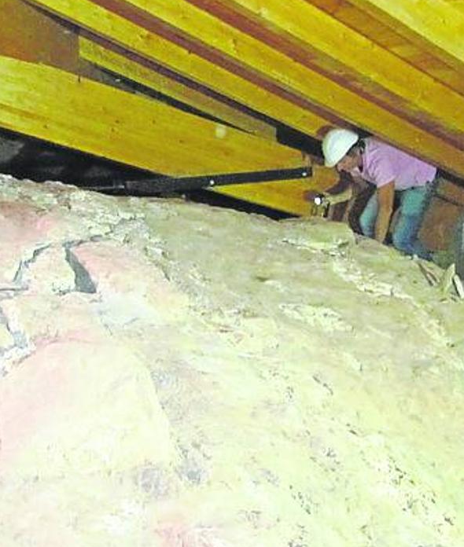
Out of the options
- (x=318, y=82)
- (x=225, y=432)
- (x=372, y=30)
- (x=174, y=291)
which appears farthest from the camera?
(x=318, y=82)

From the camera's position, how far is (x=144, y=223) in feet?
8.16

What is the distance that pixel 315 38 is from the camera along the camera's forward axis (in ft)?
8.12

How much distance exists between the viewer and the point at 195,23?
2734mm

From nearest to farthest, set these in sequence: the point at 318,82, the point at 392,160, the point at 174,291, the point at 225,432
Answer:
1. the point at 225,432
2. the point at 174,291
3. the point at 318,82
4. the point at 392,160

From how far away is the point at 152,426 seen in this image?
4.95ft

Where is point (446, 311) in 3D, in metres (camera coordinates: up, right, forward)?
(-0.12, 0.68, 2.59)

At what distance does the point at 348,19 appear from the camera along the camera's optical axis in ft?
8.20

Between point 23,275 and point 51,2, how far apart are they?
4.48ft

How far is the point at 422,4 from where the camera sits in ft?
7.47

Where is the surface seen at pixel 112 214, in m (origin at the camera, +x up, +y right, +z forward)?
(0.18, -0.36, 2.47)

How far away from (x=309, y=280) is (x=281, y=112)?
132 centimetres

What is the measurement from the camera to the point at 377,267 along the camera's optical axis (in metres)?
2.75

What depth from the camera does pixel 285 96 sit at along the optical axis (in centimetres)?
349

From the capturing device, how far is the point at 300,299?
7.63 ft

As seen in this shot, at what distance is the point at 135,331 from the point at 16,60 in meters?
1.75

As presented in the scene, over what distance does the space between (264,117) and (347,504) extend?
2985mm

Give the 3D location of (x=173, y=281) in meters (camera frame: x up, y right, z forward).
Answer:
(-0.02, -0.15, 2.13)

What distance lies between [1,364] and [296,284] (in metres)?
1.06

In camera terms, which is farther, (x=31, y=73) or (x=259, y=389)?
(x=31, y=73)

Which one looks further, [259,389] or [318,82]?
[318,82]

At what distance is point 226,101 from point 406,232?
1078mm

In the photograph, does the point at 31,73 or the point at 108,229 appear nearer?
the point at 108,229
